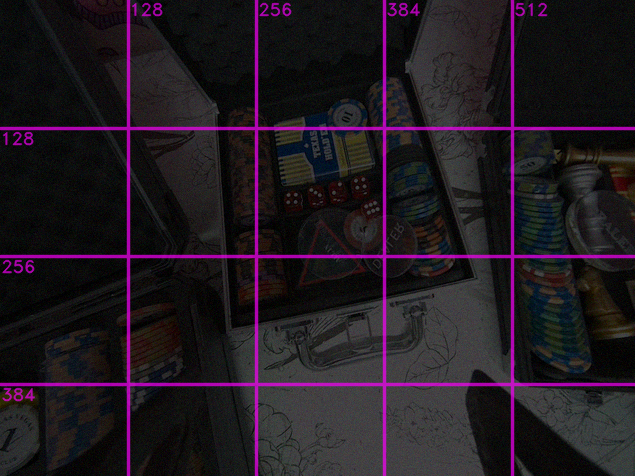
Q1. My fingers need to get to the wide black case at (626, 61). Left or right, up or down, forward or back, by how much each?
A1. 241 mm right, 107 mm up, 194 mm forward

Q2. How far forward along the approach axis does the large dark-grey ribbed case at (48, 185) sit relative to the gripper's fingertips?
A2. 123 mm

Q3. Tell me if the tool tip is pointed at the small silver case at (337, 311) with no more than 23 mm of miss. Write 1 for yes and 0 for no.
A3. 0

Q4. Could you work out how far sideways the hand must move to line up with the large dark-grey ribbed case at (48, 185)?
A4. 205 mm left

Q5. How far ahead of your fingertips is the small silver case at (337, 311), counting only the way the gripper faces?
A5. 97 mm

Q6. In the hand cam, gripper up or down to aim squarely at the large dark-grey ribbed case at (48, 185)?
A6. Up

